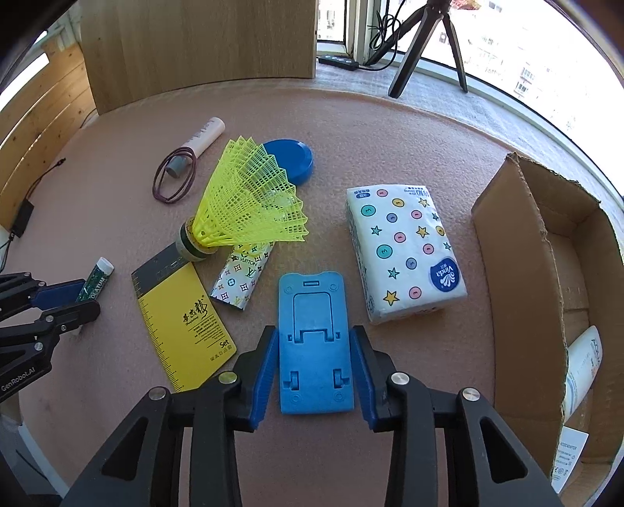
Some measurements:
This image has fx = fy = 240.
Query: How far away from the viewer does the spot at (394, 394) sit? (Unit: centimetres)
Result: About 7 centimetres.
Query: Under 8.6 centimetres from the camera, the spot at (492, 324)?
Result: no
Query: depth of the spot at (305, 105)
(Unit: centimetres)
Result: Somewhere near 22 centimetres.
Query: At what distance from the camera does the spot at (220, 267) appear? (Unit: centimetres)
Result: Maybe 14 centimetres.
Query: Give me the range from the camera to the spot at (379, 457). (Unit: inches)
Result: Its depth is about 4 inches.
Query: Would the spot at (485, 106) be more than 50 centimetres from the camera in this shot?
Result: no
